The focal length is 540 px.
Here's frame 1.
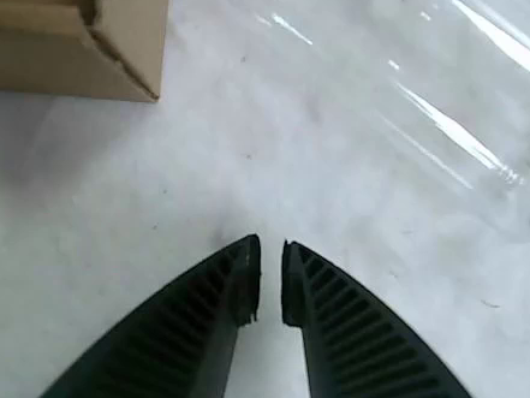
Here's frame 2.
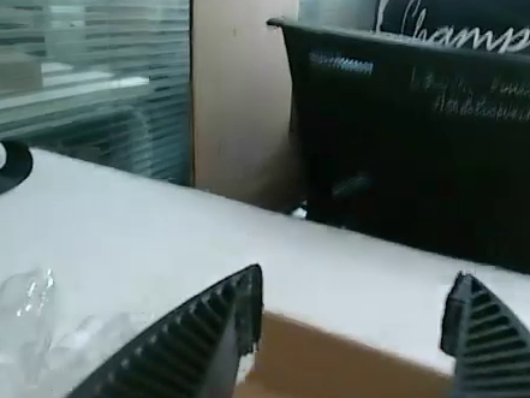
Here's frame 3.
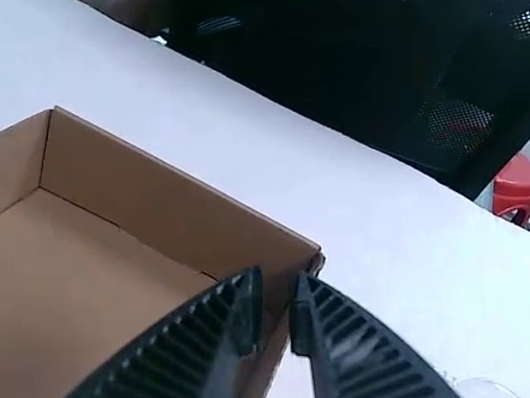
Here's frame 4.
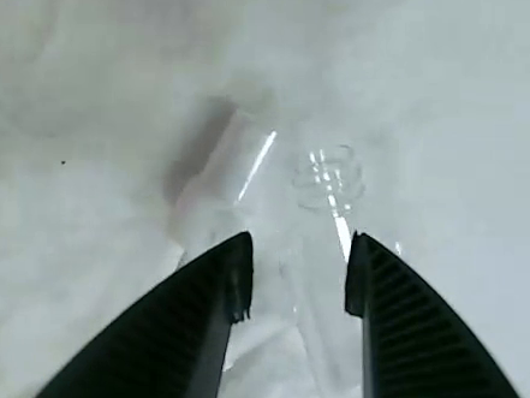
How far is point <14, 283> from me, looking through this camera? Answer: 17cm
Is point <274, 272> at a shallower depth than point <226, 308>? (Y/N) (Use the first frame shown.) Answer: N
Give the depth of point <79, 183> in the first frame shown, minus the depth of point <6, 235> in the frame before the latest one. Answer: -11cm
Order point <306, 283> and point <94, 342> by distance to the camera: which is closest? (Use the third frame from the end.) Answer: point <94, 342>
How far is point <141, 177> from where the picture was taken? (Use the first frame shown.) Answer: 16cm
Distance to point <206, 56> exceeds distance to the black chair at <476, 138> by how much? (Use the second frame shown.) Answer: 52cm
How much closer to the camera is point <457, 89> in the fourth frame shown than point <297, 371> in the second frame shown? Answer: 12cm
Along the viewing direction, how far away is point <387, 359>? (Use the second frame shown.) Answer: 27cm
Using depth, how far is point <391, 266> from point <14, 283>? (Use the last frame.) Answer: 11cm
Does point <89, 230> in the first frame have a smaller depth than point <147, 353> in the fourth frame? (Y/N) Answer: N
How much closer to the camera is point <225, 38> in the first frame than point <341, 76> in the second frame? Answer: 40cm
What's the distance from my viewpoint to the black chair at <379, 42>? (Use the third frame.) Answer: 54cm
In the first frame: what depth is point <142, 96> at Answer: 15cm
